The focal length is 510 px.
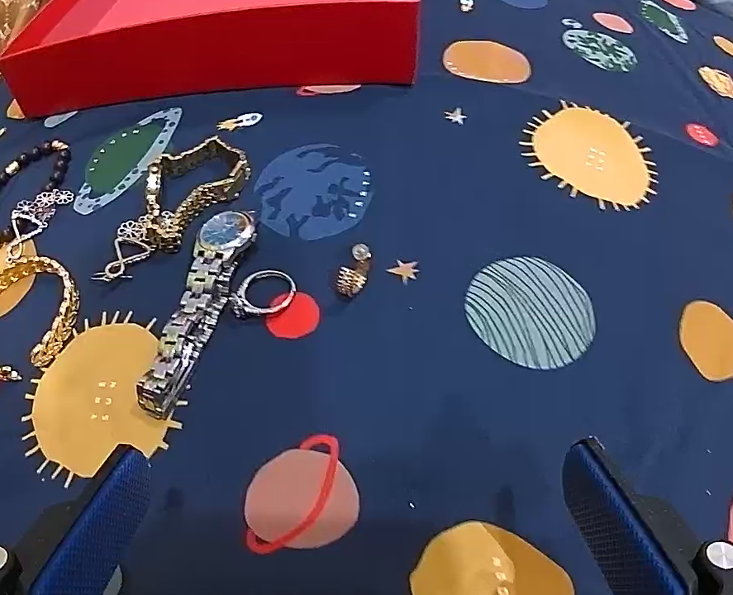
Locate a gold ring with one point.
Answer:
(355, 277)

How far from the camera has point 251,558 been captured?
140mm

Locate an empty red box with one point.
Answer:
(231, 1)

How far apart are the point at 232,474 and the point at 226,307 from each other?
64 millimetres

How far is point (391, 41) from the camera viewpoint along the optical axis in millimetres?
229

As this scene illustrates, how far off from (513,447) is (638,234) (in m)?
0.114

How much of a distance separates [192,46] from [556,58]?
210mm

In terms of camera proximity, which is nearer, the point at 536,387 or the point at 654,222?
the point at 536,387

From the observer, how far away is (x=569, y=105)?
0.247m

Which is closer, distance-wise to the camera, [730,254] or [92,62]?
[730,254]

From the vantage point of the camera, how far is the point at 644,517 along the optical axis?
77 millimetres

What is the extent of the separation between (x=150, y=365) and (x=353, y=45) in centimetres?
17.5

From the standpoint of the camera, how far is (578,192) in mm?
213

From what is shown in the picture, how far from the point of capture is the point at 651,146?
23.2 cm

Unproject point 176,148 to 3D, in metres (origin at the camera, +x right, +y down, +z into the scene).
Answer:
(-0.093, -0.074, 0.233)

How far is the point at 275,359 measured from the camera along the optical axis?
176 mm

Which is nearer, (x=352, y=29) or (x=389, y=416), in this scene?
(x=389, y=416)

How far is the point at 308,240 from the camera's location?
0.203 meters

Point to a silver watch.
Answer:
(194, 315)

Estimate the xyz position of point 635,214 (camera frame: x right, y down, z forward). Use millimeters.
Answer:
(122, -38, 208)

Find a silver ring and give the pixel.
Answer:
(266, 292)
